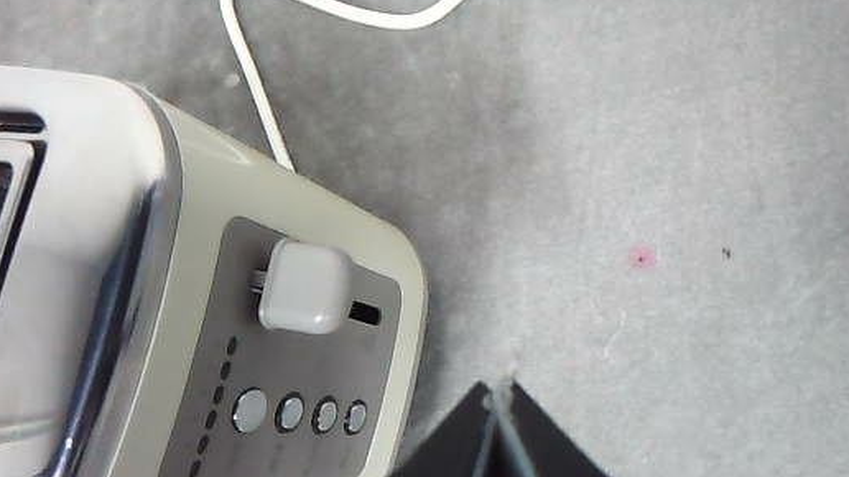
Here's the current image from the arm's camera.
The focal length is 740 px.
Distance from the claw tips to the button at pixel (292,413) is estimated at 0.148m.
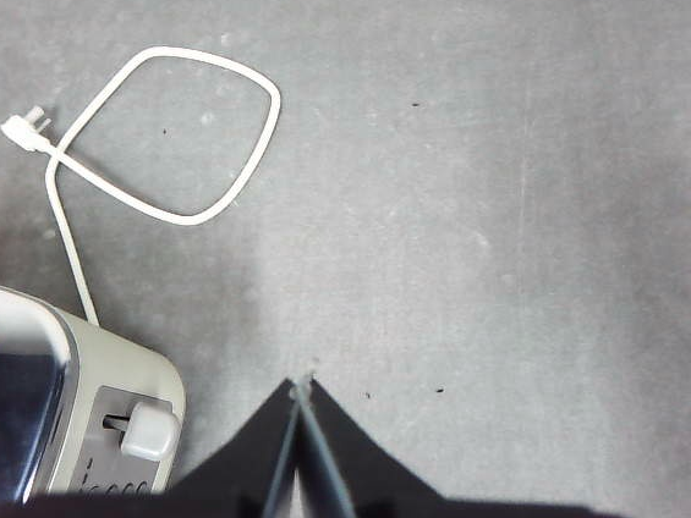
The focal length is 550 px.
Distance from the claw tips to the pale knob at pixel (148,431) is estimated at 0.173m.
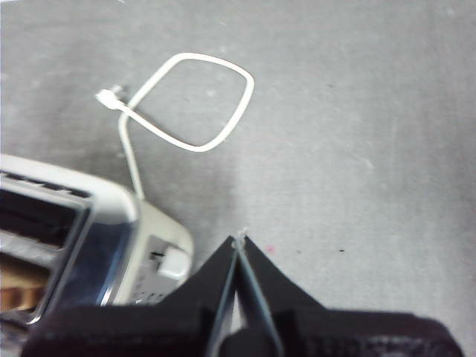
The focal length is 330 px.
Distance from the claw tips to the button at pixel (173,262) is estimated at 0.187m.
